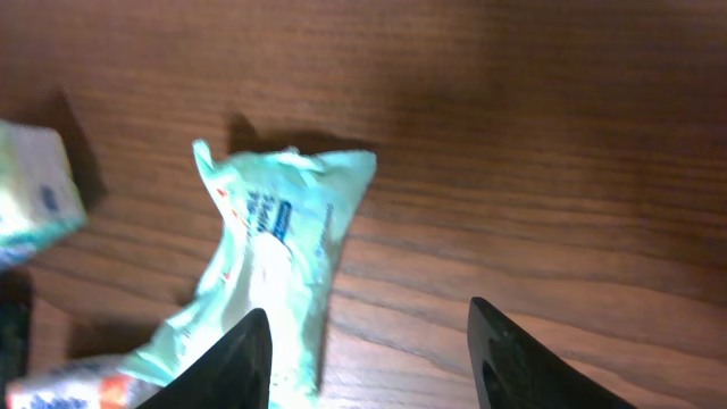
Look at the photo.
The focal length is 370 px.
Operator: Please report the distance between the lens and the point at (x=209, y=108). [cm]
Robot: 18.5 centimetres
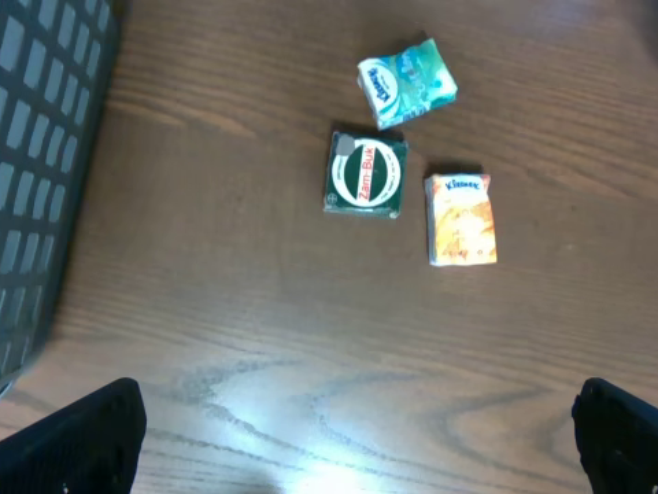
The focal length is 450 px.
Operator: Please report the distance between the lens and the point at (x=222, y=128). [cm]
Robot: 38.3 centimetres
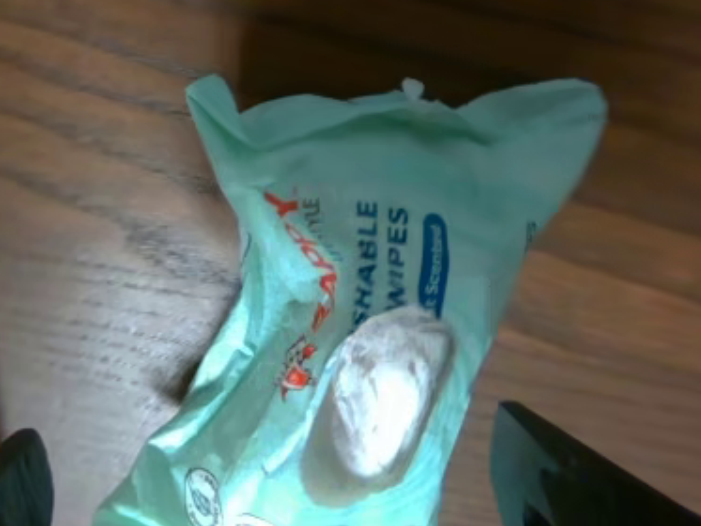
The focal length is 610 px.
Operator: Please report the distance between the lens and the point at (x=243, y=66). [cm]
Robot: 13.2 centimetres
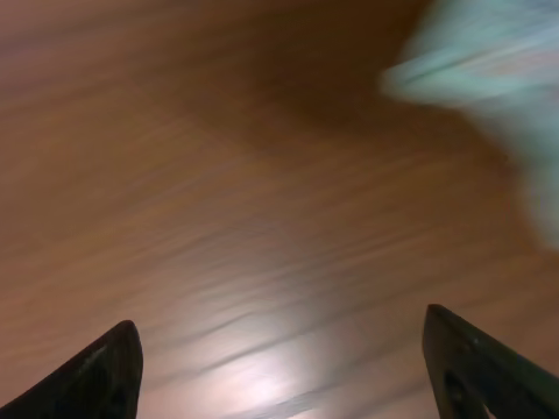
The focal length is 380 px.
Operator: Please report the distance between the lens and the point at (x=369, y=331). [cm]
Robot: 18.2 centimetres
